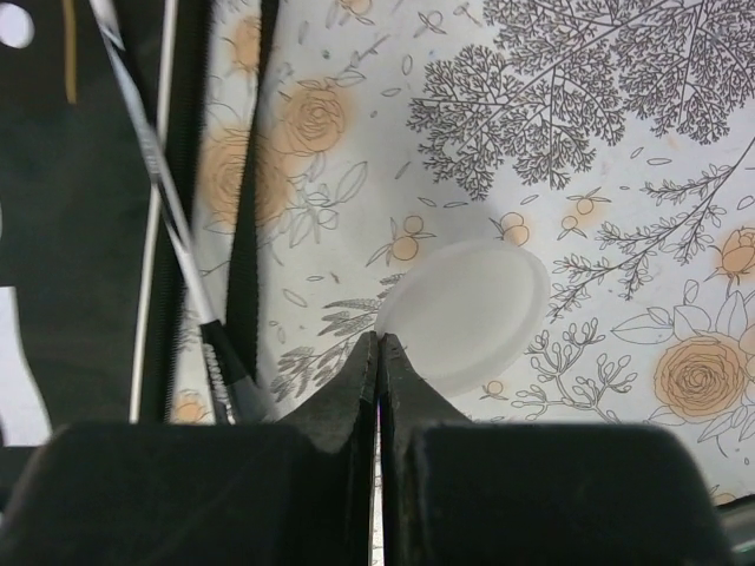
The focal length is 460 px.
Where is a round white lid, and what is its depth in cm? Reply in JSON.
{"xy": [466, 313], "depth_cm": 20.1}
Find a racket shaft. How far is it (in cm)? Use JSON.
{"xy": [190, 271], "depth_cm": 19.4}
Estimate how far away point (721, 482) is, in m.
0.21
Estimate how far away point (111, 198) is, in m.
0.20
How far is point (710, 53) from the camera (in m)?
0.17
